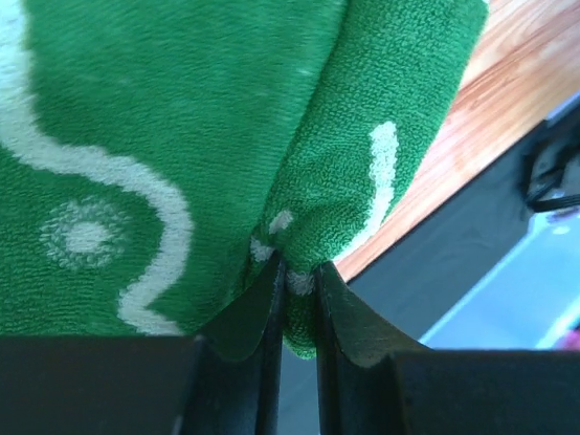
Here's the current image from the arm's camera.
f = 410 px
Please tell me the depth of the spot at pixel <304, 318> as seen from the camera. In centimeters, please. 12.9 cm.
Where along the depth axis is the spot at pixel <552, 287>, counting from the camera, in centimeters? 50.6 cm.
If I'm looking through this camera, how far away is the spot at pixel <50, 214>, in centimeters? 10.3 cm.
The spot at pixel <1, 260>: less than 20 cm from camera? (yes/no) Yes.
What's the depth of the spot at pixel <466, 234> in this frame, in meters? 0.275 m.
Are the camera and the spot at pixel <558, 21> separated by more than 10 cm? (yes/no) Yes.
